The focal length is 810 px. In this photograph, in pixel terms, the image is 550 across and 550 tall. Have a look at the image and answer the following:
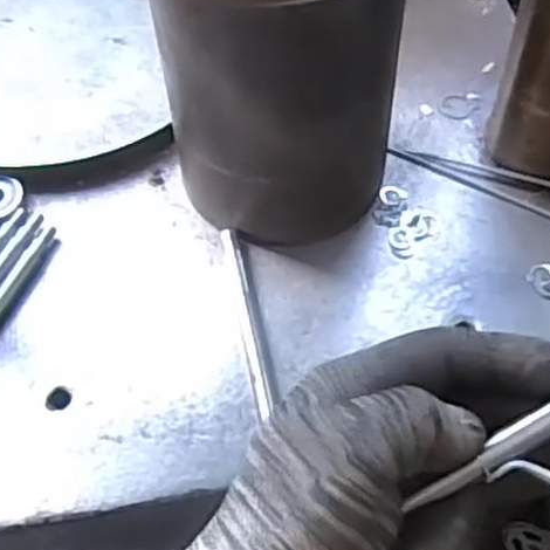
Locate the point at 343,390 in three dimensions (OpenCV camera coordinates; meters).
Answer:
(0.025, 0.041, 0.292)

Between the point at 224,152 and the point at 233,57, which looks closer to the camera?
the point at 233,57

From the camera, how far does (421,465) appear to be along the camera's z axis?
272 mm

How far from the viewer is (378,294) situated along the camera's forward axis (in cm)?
47.3

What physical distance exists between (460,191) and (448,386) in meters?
0.24

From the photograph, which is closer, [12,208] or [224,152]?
[224,152]

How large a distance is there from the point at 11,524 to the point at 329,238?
0.23 metres

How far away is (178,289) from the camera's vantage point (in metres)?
0.48

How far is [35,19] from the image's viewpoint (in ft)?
1.91

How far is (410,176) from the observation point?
52.0 cm

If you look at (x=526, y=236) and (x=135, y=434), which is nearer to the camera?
(x=135, y=434)

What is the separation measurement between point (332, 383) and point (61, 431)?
19.8cm

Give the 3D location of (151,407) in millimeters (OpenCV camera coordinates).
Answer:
(-66, 71, 444)

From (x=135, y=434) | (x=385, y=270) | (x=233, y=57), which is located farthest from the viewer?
(x=385, y=270)

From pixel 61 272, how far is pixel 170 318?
76 mm

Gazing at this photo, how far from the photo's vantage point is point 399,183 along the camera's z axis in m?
0.52

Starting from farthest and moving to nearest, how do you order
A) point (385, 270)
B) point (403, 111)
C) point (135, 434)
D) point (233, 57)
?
point (403, 111)
point (385, 270)
point (135, 434)
point (233, 57)

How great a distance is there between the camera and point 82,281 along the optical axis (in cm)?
49.0

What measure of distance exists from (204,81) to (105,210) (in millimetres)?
149

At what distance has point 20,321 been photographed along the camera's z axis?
474 millimetres

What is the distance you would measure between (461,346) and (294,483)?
0.08m

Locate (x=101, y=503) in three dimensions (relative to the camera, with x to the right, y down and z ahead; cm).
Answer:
(-8.6, 11.3, 41.5)

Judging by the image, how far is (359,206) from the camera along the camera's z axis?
1.629 feet
